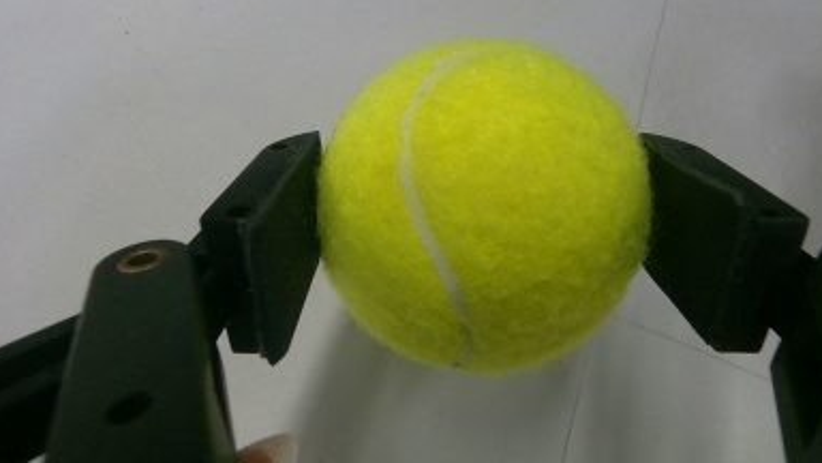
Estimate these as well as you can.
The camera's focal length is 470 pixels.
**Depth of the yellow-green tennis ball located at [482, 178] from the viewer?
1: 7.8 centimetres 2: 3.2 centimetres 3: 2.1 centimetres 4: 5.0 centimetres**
1

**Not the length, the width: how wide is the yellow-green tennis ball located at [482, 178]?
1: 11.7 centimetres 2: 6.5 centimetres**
2

